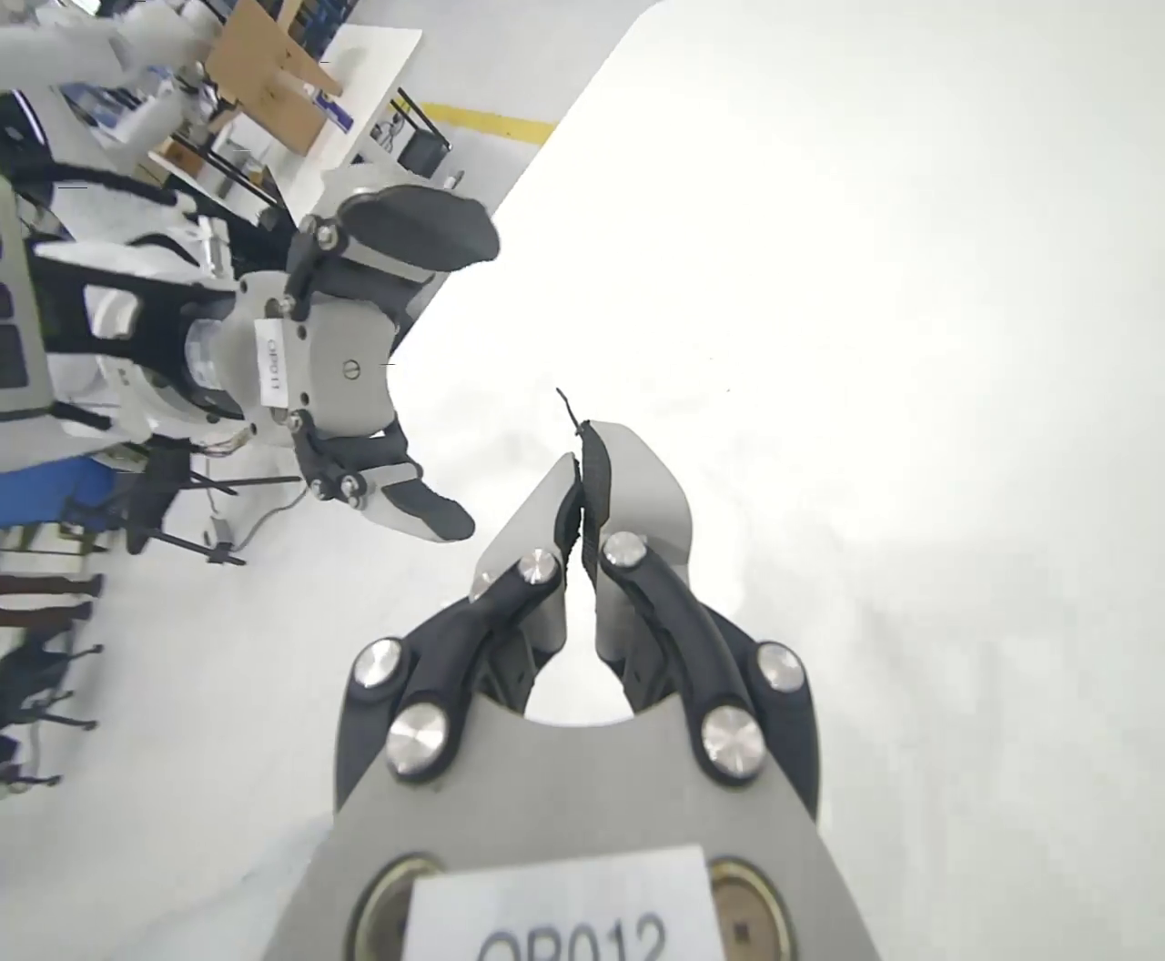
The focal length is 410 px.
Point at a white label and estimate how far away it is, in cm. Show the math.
Location: (644, 905)
Edge pixels: (410, 903), (713, 903)
Apparent span = 713 - 410 = 303 px
Real span ~ 3.4 cm
Depth = focal length * real span / apparent span = 410 * 3.4 / 303 = 4.6 cm
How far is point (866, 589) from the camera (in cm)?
20.8
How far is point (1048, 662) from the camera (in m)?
0.17
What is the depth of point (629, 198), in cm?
37.2
